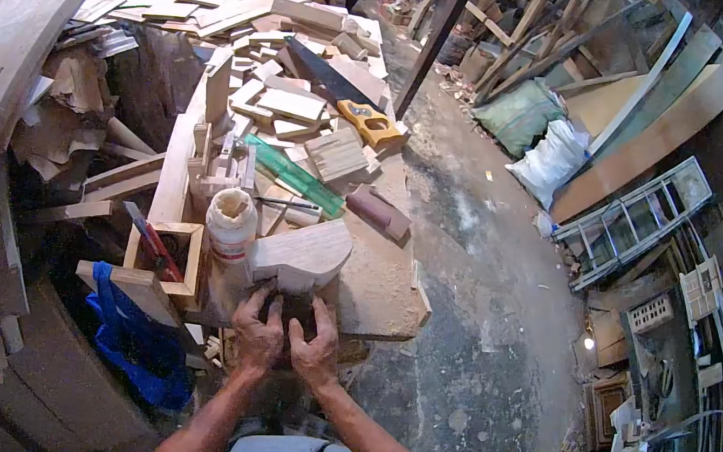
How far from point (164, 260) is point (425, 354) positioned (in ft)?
4.640

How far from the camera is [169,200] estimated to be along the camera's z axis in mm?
466

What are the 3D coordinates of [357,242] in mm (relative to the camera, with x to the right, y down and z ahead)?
(-8, 32, 643)

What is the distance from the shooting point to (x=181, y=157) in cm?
50.7

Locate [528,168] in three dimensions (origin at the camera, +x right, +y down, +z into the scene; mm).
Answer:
(1290, -452, 2299)

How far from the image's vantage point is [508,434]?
1.467m

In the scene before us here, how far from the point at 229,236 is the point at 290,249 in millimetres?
93

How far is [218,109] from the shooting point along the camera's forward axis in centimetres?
59.0

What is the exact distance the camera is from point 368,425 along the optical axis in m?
0.397

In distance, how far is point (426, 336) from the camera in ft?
5.304

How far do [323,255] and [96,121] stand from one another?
723 millimetres

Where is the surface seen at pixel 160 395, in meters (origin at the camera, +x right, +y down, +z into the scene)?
(-0.387, 0.331, 0.500)

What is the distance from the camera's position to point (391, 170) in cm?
75.8

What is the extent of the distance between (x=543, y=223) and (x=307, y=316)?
2.345 metres

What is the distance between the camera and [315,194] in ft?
2.135

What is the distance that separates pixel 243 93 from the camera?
0.715 meters

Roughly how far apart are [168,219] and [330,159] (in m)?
0.339

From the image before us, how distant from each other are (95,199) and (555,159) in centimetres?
261.6
